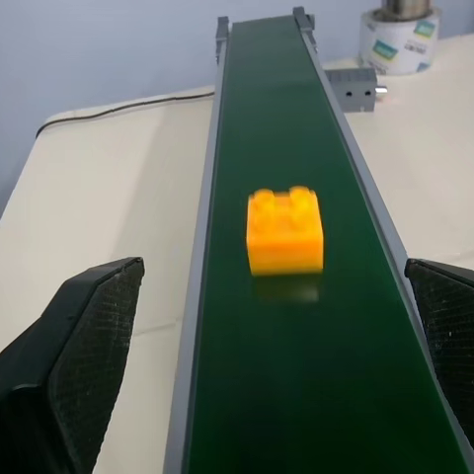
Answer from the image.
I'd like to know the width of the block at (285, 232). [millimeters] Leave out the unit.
29

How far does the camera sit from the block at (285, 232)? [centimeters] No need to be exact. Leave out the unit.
15

